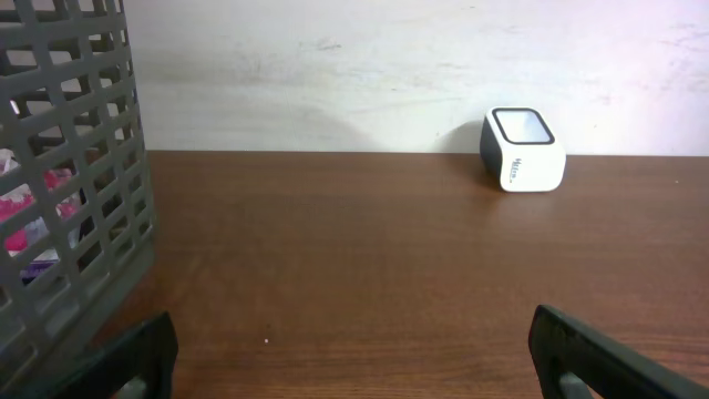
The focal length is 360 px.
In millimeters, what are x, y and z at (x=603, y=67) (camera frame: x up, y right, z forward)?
(210, 389, 561)

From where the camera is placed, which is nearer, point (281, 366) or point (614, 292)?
point (281, 366)

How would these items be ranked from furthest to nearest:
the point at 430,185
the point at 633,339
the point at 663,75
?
1. the point at 663,75
2. the point at 430,185
3. the point at 633,339

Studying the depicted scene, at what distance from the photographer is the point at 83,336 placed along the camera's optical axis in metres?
0.276

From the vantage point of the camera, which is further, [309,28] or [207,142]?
[207,142]

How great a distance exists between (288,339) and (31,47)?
0.251 metres

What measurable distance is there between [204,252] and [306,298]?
0.437 ft

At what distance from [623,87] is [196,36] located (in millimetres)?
679

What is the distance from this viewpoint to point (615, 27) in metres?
0.533

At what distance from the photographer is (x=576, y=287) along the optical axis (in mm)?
347

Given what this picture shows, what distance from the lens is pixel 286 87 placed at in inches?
22.84

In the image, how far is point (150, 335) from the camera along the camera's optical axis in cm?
8.4

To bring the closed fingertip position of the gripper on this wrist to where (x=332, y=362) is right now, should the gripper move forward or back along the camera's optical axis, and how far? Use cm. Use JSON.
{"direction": "forward", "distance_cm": 17.7}

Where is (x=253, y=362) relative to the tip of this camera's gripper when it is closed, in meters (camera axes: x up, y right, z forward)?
(-0.089, -0.077, 0.174)

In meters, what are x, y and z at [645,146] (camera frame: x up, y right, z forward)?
(0.095, 0.509, 0.627)

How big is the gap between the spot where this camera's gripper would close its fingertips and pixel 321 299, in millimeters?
241

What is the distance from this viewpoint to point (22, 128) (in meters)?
0.192

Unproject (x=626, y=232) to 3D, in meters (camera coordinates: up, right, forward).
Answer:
(-0.038, 0.327, 0.431)

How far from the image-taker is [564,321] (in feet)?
0.267

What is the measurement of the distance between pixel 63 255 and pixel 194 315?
0.111 meters

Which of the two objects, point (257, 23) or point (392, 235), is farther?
point (257, 23)

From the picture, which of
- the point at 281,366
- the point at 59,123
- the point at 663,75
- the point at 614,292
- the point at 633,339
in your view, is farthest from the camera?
the point at 663,75

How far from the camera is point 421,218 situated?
44.8 cm

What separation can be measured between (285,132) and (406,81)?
0.219 metres

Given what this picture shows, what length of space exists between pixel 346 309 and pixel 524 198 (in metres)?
0.317

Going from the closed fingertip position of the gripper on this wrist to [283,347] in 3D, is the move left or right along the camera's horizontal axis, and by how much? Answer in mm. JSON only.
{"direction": "left", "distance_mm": 57}

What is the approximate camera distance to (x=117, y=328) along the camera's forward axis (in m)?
0.294
